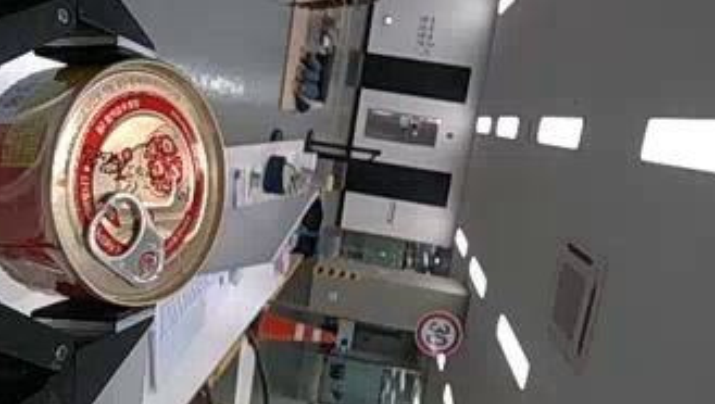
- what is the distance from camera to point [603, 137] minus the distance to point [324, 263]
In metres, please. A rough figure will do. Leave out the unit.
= -4.7
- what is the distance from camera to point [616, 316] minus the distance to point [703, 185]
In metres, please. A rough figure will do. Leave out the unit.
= 0.7
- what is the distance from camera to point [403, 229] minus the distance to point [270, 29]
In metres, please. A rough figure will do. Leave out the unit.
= 7.2
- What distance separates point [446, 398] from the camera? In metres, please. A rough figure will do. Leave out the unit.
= 7.9
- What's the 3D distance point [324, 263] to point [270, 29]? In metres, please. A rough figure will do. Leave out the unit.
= 5.4
